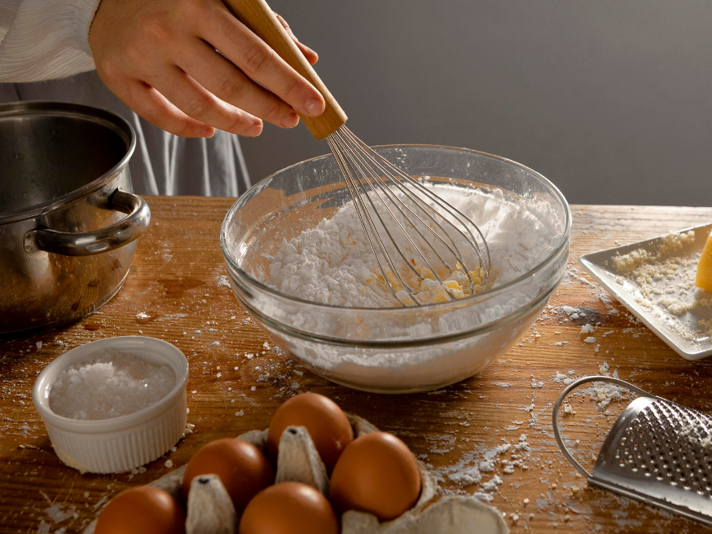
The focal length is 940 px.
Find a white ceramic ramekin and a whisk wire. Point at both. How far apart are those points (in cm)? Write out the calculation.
White ceramic ramekin: at (121, 430), depth ≈ 49.8 cm
Whisk wire: at (410, 213), depth ≈ 61.7 cm
Offset in the image plane ≈ 18.8 cm
Depth offset = 61.7 - 49.8 = 11.9 cm
Total distance = √(offset in the image plane² + depth offset²) = √(18.8² + 11.9²) = 22.2 cm
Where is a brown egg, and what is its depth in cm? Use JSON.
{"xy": [375, 477], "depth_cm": 43.6}
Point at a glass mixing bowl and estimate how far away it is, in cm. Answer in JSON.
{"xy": [390, 329], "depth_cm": 50.1}
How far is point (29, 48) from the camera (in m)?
0.695
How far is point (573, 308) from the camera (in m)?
0.651
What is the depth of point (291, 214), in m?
0.646
